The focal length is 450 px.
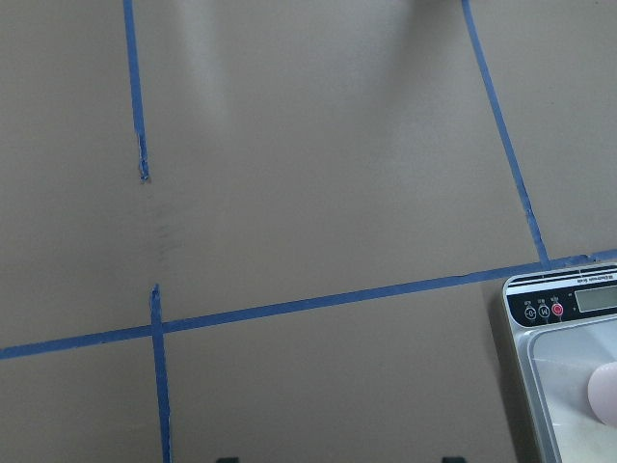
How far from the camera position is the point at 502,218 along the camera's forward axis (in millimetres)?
486

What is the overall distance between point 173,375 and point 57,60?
0.350 m

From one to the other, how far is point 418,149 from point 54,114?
1.262ft

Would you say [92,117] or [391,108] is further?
[391,108]

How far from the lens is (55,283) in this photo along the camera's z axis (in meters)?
0.415

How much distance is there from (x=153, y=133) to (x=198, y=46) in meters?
0.115

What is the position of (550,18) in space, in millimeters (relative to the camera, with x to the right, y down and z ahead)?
(306, -273, 565)

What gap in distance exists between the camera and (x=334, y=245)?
456 millimetres

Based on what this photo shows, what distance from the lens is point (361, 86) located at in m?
0.508

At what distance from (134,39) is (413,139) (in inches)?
12.80

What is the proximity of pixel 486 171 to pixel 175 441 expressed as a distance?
1.363 ft

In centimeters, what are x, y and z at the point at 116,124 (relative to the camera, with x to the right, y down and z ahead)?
(-19.9, -11.3, 46.2)

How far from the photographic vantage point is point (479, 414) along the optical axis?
1.406 feet

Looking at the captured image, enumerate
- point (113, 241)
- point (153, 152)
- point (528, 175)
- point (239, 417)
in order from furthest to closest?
point (528, 175)
point (153, 152)
point (113, 241)
point (239, 417)

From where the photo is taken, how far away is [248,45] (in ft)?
1.655

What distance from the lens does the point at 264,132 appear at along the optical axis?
1.572 ft

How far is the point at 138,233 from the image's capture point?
0.436 metres

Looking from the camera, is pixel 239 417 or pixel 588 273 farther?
pixel 588 273

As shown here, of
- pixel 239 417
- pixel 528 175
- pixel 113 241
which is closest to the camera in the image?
pixel 239 417

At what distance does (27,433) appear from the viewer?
0.381m

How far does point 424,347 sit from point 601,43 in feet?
1.488

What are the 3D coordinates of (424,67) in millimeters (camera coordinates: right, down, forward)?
(135, -195, 524)

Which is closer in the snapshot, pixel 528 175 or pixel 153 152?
pixel 153 152
